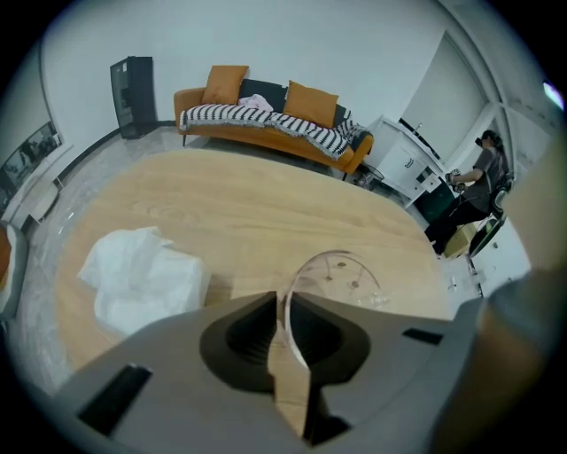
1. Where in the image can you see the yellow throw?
Not in the image.
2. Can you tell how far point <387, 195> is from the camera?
About 1537 mm.
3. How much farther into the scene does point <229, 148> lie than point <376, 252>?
About 927 mm.
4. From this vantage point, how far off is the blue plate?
Not in view.
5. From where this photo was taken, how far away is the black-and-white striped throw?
About 842 mm.
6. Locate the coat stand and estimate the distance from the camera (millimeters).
Not in this picture.
